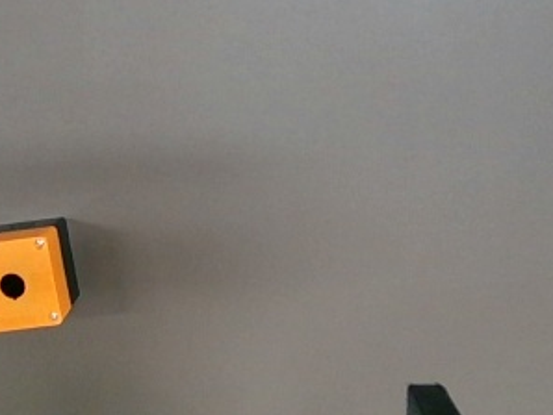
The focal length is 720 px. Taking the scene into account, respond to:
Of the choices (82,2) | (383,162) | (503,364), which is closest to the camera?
(82,2)

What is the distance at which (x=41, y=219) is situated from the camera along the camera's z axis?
637mm

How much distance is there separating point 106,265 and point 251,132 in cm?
17.9

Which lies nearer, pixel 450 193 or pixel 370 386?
pixel 450 193

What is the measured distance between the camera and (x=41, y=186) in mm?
630

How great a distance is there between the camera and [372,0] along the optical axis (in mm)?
594

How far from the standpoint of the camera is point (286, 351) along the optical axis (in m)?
0.67

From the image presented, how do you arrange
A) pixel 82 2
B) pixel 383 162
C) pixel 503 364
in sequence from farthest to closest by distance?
pixel 503 364 > pixel 383 162 > pixel 82 2

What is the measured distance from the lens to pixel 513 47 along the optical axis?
0.60 metres

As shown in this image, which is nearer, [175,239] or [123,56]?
[123,56]

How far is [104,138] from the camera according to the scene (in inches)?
24.40

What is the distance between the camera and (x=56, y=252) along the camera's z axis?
60.2cm

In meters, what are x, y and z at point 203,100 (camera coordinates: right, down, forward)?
(-0.063, -0.093, 0.613)

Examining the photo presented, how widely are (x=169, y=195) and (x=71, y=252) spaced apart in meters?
0.10

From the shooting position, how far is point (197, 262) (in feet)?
2.13

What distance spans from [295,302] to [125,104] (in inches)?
9.20

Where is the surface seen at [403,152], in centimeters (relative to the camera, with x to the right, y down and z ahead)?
(11.0, -4.9, 62.7)

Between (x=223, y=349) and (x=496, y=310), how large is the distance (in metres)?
0.25

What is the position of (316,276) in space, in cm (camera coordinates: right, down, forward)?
(3.5, 6.1, 65.5)

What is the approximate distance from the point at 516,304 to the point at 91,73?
42.9 cm

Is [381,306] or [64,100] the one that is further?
[381,306]

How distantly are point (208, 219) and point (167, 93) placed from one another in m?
0.12

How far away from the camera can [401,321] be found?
0.67 meters
